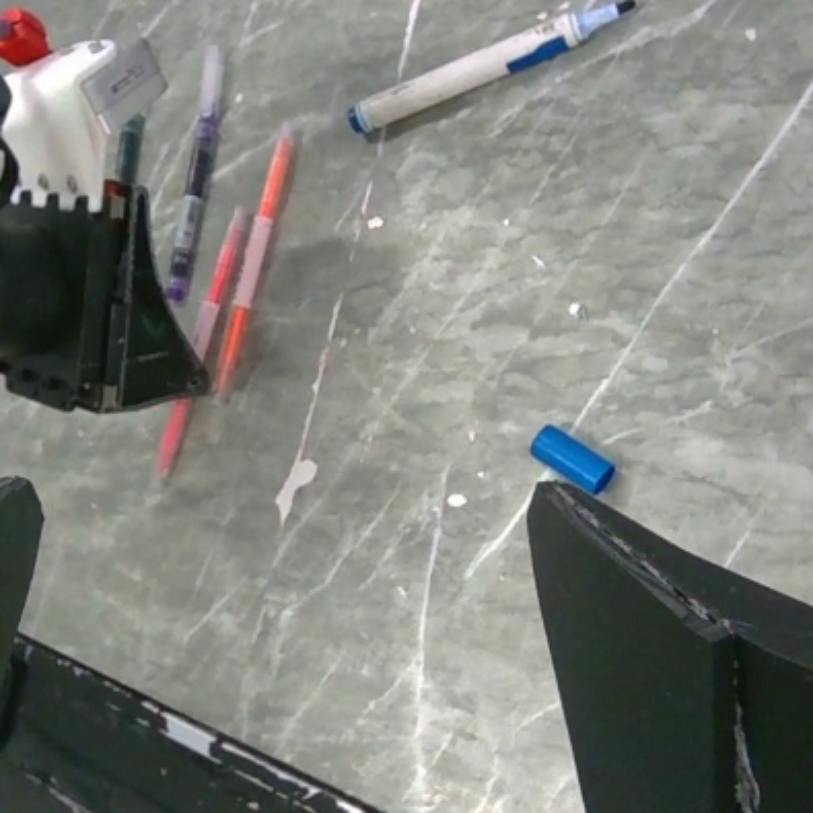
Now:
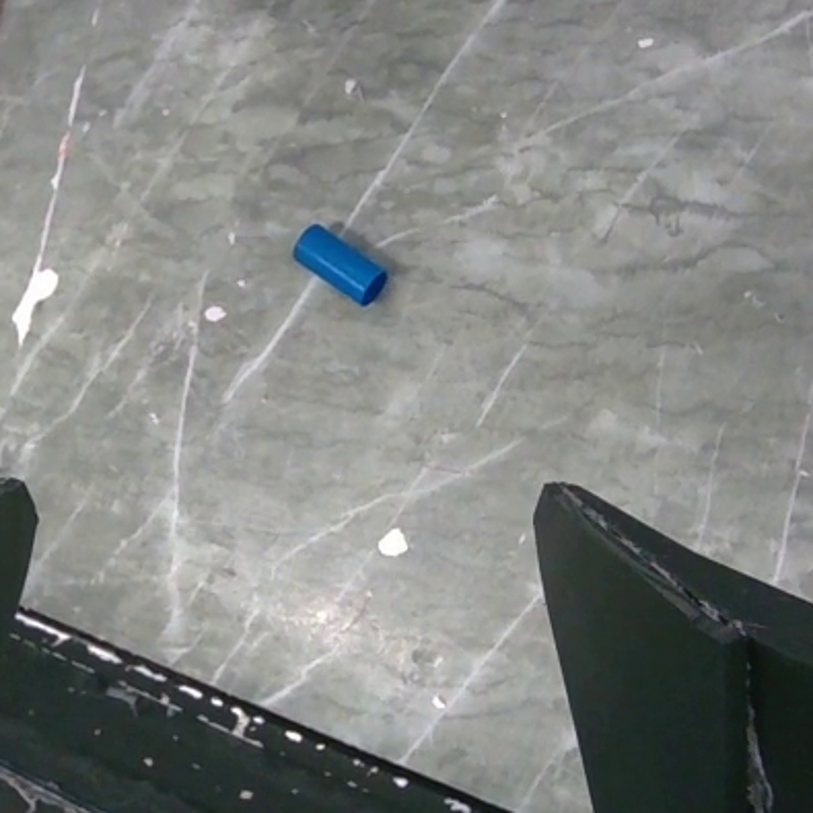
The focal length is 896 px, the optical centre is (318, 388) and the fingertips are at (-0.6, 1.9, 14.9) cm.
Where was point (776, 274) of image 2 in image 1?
out of view
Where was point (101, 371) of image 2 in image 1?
[354, 548]
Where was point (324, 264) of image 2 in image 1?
[557, 458]
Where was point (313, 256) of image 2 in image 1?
[548, 451]
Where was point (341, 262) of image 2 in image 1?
[573, 457]
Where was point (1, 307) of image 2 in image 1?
[265, 491]
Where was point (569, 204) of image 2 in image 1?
[781, 407]
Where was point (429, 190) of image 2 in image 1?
[649, 395]
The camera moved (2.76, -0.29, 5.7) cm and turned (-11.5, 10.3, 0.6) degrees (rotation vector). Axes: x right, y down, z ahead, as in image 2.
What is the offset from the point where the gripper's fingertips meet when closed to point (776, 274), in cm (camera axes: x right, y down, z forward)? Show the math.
Match in image 1: out of view, so can't triangulate
Estimated depth ≈ 26.6 cm
Right of the camera = (x − centre x) × depth / focal length = (776 − 318) × 26.6 / 896 = 13.6 cm
Down from the camera = (y − centre y) × depth / focal length = (274 − 388) × 26.6 / 896 = -3.4 cm
From the fingertips = (right, down, depth) − fingertips = (13.6, -3.4, 26.6) − (-0.6, 1.9, 14.9) = (14.2, -5.3, 11.7) cm
Would closing now pinch that exact spot? no
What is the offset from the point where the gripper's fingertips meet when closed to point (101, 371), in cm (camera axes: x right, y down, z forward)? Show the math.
Match in image 1: (354, 548)
Lens distortion: small
Corrected for the turn = (354, 548) rotated by (11.5, -10.3, -0.6) degrees = (193, 367)
Parallax in x = 193 − 101 = 92 px
Pixels from centre = 193 − 318 = -125 px
Depth = (focal length × move right − pixels from centre × move ahead) / parallax = (896 × 2.76 − (-125) × 5.7) / 92 = (2472.96 − (-712.5)) / 92 = 3185.46 / 92 = 34.6 cm
Right of the camera = (x − centre x) × depth / focal length = (101 − 318) × 34.6 / 896 = -8.4 cm
Down from the camera = (y − centre y) × depth / focal length = (371 − 388) × 34.6 / 896 = -0.7 cm
From the fingertips = (right, down, depth) − fingertips = (-8.4, -0.7, 34.6) − (-0.6, 1.9, 14.9) = (-7.8, -2.6, 19.7) cm
Would closing now pinch that exact spot? no
